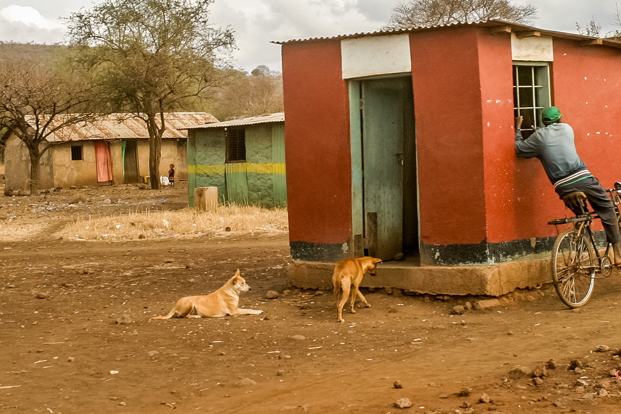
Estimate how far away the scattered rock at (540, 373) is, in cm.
510.2
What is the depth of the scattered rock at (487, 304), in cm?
776.2
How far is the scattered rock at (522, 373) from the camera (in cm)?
521.9
